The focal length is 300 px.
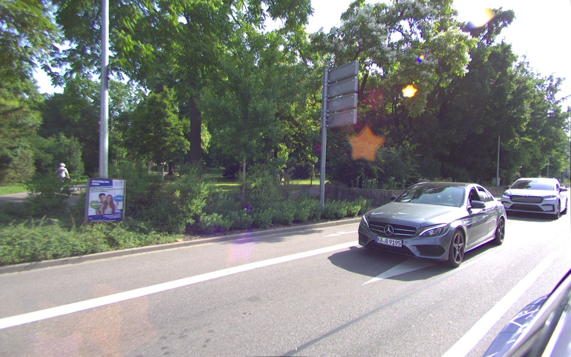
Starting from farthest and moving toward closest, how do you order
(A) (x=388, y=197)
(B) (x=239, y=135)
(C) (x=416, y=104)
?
(C) (x=416, y=104)
(A) (x=388, y=197)
(B) (x=239, y=135)

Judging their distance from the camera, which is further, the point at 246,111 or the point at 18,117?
the point at 18,117

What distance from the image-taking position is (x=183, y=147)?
91.3ft

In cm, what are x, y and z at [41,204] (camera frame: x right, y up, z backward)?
(-592, -70, -726)

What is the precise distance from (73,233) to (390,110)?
3015 cm

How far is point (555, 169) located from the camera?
161ft

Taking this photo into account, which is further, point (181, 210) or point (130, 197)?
point (130, 197)

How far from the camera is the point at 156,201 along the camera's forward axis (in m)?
8.64

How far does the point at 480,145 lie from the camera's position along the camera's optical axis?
2545cm

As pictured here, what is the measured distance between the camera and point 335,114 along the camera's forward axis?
11.3m

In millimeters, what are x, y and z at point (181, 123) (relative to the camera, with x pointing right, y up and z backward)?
(-9332, 4660, -27578)

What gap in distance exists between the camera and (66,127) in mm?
33091

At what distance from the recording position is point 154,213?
7260 mm

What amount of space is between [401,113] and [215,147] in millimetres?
19379

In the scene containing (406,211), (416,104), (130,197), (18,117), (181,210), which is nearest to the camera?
(406,211)

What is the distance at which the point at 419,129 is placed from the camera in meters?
20.9

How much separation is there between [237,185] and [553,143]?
50291mm

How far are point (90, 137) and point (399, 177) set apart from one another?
3348 cm

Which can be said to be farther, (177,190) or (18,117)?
(18,117)

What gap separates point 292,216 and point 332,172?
7.57 meters

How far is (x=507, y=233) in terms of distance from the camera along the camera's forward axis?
8.11 metres

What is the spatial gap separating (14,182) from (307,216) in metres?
21.2

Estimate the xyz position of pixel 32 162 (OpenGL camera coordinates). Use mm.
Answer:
(-18200, 874, -21577)
